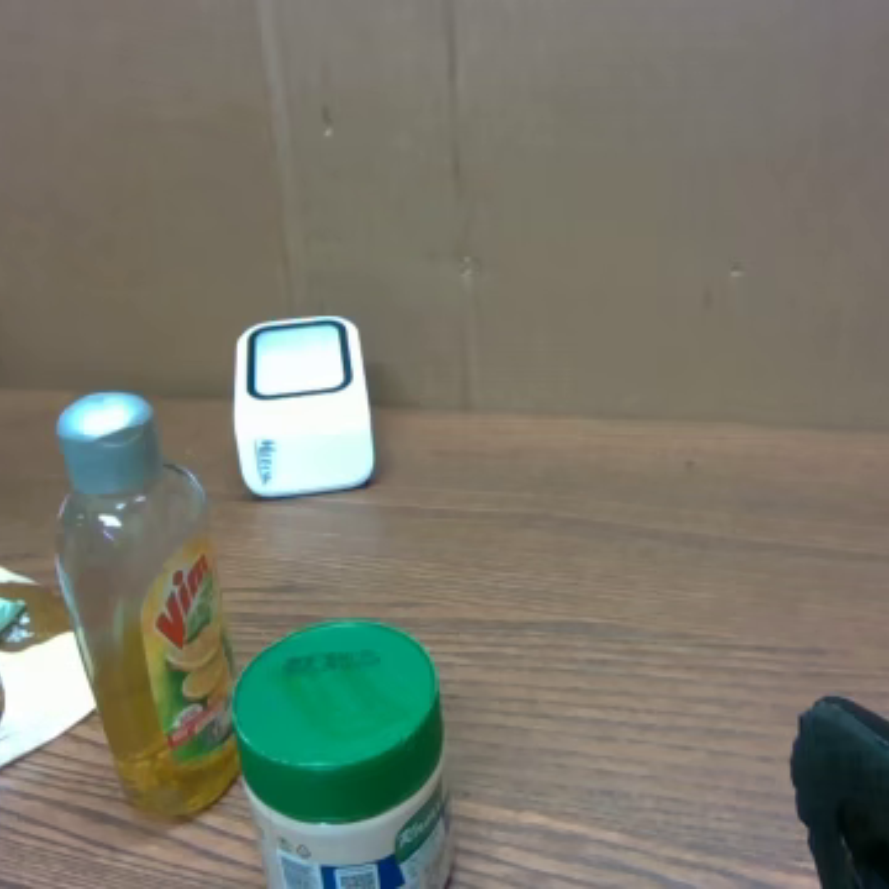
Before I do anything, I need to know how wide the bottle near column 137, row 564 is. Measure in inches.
1.9 in.
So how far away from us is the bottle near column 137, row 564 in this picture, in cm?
27.2 cm.
